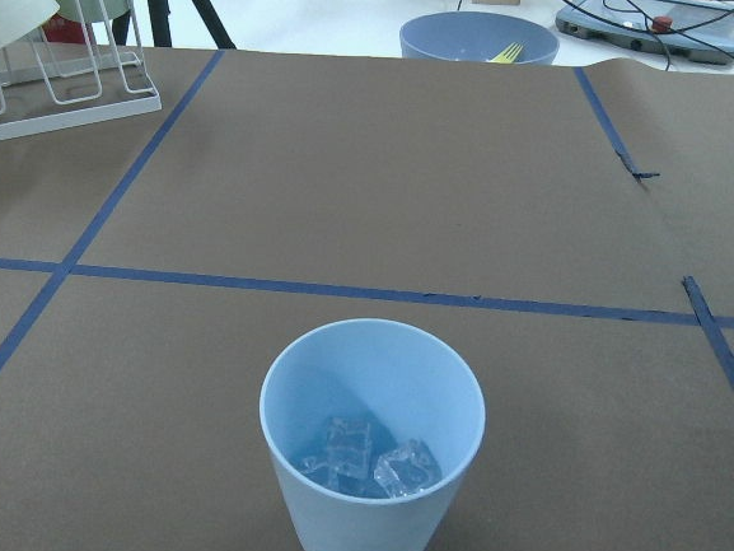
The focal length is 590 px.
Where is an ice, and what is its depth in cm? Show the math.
Pixel: (407, 470)
Edge pixels: (380, 484), (431, 456)
Size in pixels = √((431 - 380)² + (484 - 456)²) = 58 px
Physical size ≈ 2.4 cm
Depth = focal length × physical size / size in pixels = 590 × 2.4 / 58 = 24.4 cm
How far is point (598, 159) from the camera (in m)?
0.497
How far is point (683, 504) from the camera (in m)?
0.265
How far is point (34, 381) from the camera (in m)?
0.318
